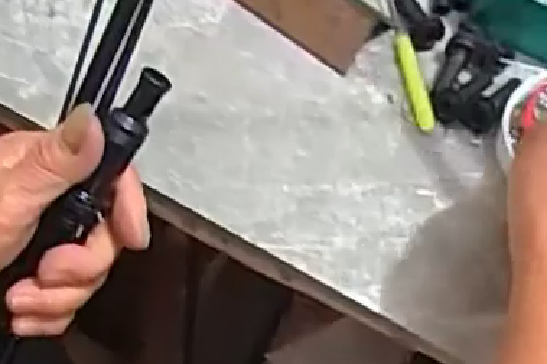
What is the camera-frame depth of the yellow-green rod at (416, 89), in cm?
44.2
